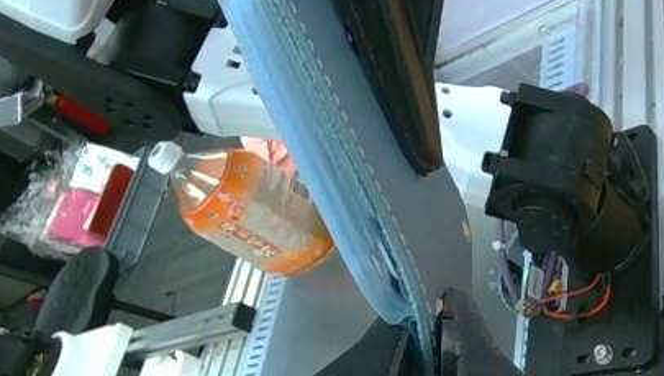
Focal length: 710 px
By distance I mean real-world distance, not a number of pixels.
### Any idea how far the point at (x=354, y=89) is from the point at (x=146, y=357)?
It's about 0.918 m.

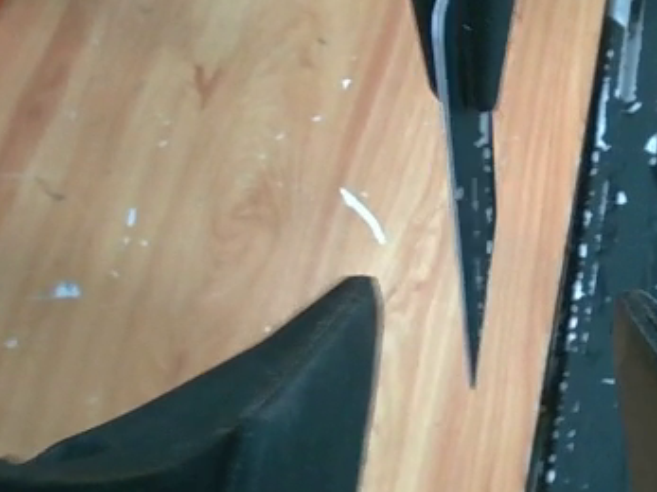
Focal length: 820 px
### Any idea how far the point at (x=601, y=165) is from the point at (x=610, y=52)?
It's about 0.077 m.

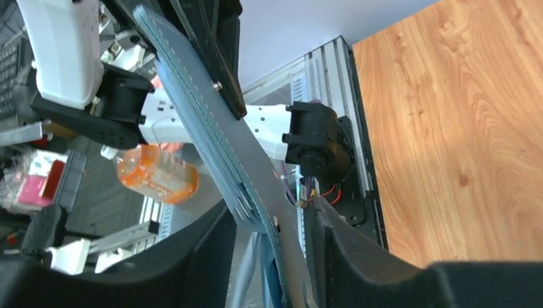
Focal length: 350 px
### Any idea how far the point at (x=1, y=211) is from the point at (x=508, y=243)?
It's about 3.997 m.

